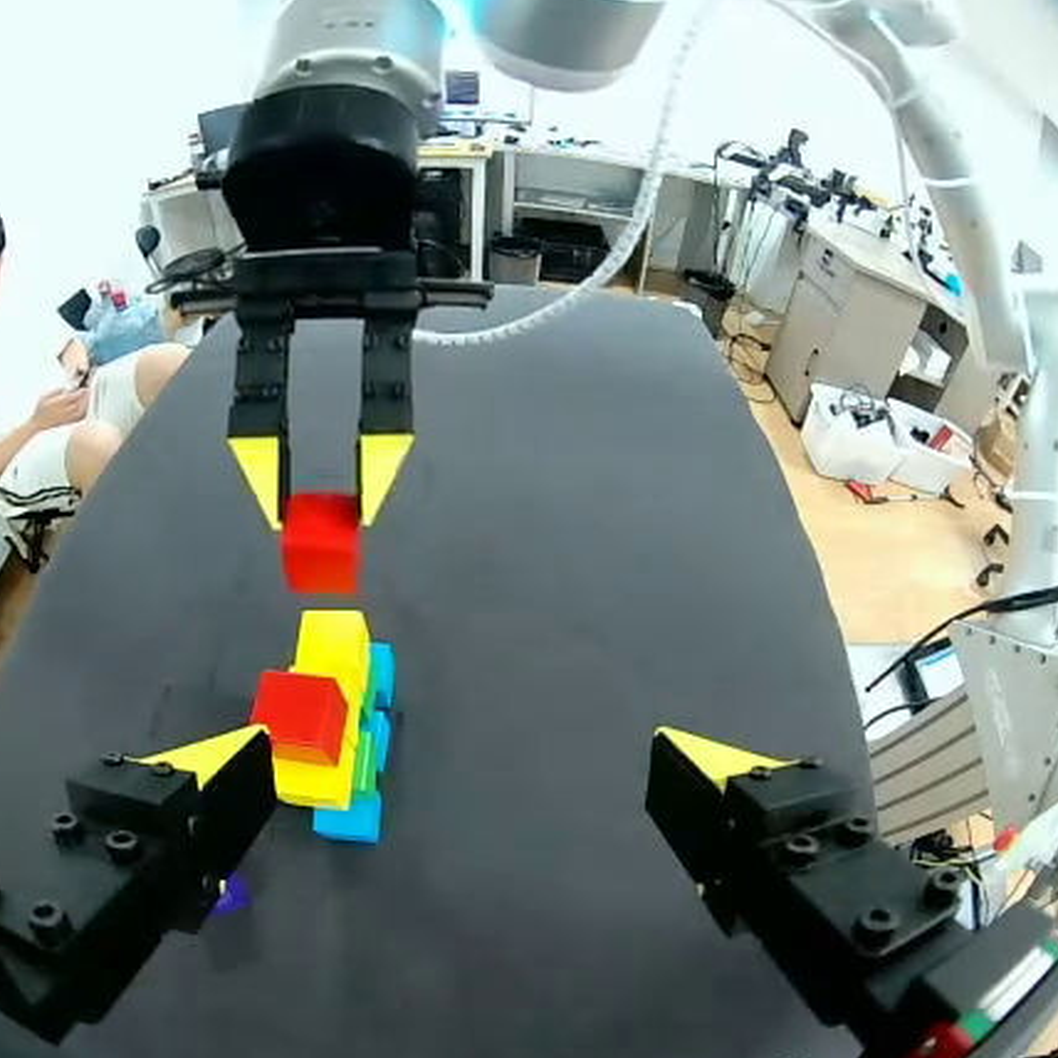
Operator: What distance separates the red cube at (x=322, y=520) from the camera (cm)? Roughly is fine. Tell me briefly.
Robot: From where the picture was taken, the red cube at (x=322, y=520) is about 21 centimetres away.
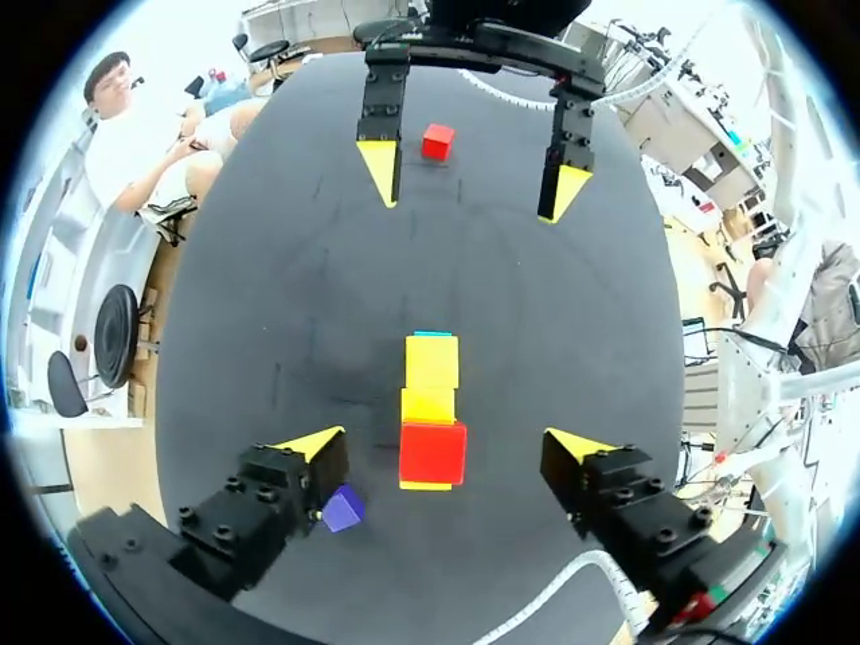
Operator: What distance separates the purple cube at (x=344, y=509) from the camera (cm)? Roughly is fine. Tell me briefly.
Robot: From where the picture was taken, the purple cube at (x=344, y=509) is about 19 centimetres away.
